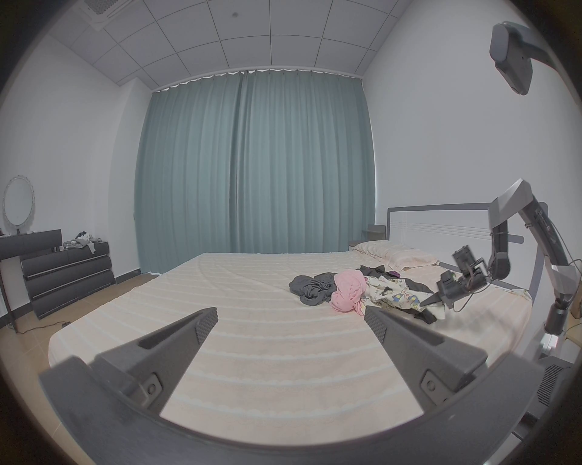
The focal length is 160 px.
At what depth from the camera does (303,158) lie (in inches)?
69.04

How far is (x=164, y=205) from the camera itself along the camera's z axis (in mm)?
1730

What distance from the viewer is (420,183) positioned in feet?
3.595

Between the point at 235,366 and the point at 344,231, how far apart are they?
1.816 metres

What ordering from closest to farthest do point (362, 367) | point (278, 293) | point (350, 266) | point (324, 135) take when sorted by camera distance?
point (362, 367) → point (278, 293) → point (350, 266) → point (324, 135)

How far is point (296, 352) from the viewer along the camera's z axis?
34.9 cm

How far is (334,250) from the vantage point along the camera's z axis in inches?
74.01

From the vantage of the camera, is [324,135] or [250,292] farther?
[324,135]

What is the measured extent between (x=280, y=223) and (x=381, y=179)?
4.414 feet

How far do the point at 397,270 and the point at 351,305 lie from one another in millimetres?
594

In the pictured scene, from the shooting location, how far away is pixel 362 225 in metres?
1.917

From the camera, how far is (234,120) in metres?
1.663

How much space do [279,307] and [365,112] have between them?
2.509 metres

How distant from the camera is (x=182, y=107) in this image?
157.8 cm

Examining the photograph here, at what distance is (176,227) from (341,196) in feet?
7.006

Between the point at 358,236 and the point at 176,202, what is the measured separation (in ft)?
7.815

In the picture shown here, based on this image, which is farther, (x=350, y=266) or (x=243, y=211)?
(x=243, y=211)

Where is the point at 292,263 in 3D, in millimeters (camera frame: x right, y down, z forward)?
(17, 237, 1186)

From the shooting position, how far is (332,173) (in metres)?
1.789

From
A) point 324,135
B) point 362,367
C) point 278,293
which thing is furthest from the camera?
point 324,135

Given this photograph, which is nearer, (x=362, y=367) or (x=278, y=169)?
(x=362, y=367)

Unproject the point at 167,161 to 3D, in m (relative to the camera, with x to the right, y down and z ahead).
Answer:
(-1.640, -0.953, 1.661)

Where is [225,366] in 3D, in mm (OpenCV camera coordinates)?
(-152, 316, 281)
